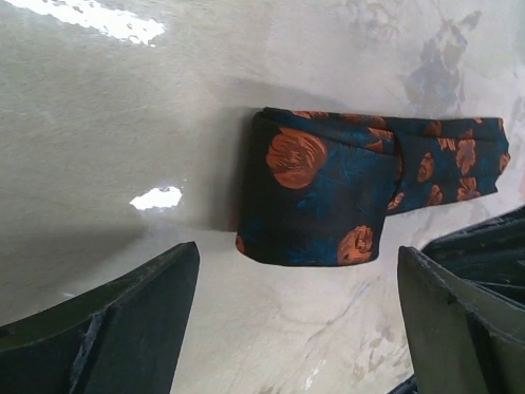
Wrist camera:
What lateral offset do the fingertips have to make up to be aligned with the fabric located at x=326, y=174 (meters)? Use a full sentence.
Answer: The horizontal offset in the image from the tool tip to the fabric located at x=326, y=174 is 0.012 m to the right.
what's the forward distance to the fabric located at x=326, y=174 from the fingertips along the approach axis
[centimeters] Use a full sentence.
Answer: Along the gripper's pointing direction, the fabric located at x=326, y=174 lies ahead of the fingertips by 3.0 cm.
